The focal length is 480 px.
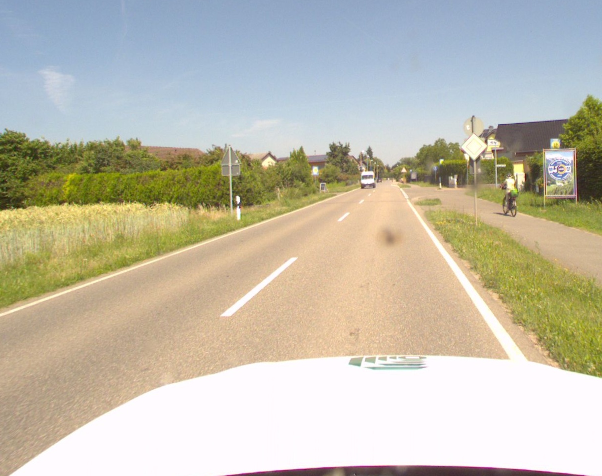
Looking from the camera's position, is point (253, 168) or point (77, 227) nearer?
point (77, 227)

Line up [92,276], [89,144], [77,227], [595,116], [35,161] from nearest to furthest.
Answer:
1. [92,276]
2. [77,227]
3. [595,116]
4. [89,144]
5. [35,161]

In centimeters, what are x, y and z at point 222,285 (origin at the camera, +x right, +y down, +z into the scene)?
(-107, 64, 733)

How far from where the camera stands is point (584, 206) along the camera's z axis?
18878mm

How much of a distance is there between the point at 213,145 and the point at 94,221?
23.8 metres

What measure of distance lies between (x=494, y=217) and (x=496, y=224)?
2655 mm

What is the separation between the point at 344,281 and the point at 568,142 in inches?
897

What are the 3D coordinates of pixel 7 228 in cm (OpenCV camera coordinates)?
(-593, -28, 1112)

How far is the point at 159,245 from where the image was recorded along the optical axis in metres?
12.8

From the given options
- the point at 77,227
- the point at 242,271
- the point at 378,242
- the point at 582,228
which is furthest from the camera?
the point at 582,228

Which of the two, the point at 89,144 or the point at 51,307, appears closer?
the point at 51,307

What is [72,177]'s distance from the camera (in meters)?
40.8

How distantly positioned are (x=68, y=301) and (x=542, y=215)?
55.6 ft

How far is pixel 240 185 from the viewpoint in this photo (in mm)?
30960

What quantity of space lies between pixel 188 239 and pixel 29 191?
3583 centimetres

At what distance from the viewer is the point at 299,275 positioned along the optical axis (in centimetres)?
779

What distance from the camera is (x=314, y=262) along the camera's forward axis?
354 inches

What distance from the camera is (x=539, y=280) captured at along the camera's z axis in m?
6.43

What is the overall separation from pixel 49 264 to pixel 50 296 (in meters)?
2.83

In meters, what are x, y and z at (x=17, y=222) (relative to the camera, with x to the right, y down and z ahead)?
(-6.16, -0.44, 11.94)

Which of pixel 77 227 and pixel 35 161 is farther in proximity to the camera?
pixel 35 161

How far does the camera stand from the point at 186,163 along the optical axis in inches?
1428

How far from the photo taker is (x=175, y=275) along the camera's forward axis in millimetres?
8725
